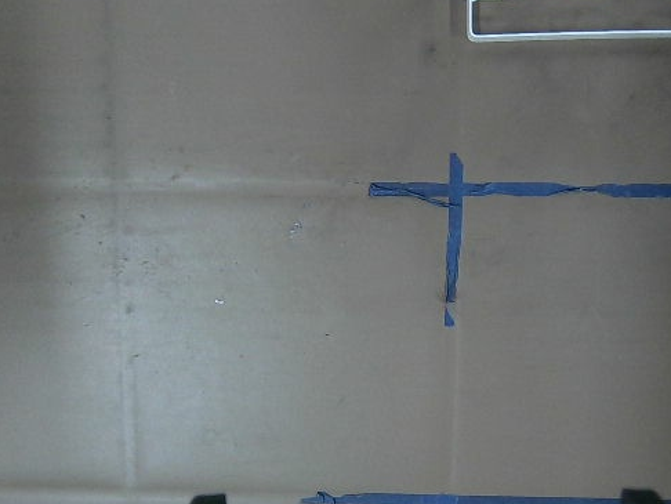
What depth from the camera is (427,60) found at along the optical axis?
0.462 meters

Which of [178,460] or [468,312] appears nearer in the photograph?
[468,312]

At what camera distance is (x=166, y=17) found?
0.476 meters

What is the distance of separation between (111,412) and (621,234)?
41.2 centimetres

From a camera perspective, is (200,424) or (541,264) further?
(200,424)

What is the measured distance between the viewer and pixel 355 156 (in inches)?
18.62

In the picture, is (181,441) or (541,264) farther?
(181,441)

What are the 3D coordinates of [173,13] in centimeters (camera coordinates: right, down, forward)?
(-11.6, -17.1, 47.5)

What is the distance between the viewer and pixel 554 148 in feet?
1.509

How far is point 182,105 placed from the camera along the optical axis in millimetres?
481

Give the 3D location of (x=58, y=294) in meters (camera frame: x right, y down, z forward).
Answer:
(-0.211, 0.033, 0.502)

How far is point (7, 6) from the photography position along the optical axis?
485mm

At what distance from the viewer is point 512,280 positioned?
1.546 feet

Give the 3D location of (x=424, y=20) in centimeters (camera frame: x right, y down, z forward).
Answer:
(6.4, -16.5, 46.0)

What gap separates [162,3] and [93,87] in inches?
3.12

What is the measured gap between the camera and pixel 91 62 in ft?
1.585

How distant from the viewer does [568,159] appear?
1.508ft

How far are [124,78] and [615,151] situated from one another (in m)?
0.360

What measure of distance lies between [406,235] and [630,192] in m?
0.166

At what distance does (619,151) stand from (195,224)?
1.035 feet

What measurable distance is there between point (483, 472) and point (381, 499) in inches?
3.24
